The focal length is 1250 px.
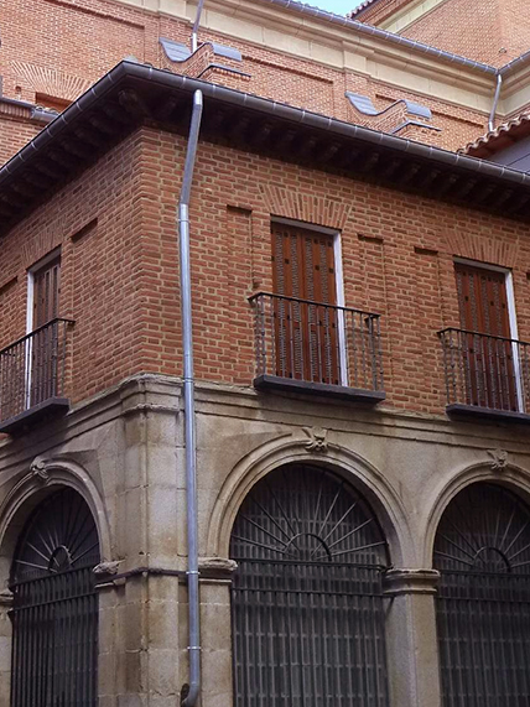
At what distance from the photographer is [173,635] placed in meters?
10.8

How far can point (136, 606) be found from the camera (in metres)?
10.9

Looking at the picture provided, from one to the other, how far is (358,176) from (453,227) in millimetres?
1399

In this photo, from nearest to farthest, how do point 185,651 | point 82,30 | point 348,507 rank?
point 185,651 → point 348,507 → point 82,30

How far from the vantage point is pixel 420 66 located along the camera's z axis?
25.6 meters

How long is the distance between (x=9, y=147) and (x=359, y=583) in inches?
266

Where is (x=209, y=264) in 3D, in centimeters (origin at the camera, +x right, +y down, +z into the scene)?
(-54, -88, 1228)

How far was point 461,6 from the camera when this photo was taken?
27.8 m

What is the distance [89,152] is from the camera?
12948mm

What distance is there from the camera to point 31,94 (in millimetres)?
20295

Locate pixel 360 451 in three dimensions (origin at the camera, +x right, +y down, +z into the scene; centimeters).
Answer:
(96, 98, 1265)

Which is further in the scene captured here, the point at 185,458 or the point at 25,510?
the point at 25,510

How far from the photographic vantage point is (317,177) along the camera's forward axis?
44.1 ft

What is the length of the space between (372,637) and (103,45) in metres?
12.9

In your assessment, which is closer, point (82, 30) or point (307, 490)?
point (307, 490)

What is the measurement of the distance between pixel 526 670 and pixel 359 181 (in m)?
5.55

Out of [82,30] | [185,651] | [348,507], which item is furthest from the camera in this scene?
[82,30]

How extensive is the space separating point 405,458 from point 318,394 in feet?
4.32

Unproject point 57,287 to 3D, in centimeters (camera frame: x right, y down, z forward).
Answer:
(-223, -70, 1331)

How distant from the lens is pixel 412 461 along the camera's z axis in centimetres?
1304

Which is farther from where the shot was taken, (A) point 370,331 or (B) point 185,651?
(A) point 370,331

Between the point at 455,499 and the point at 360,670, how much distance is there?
2220 millimetres

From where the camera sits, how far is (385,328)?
13.3 metres
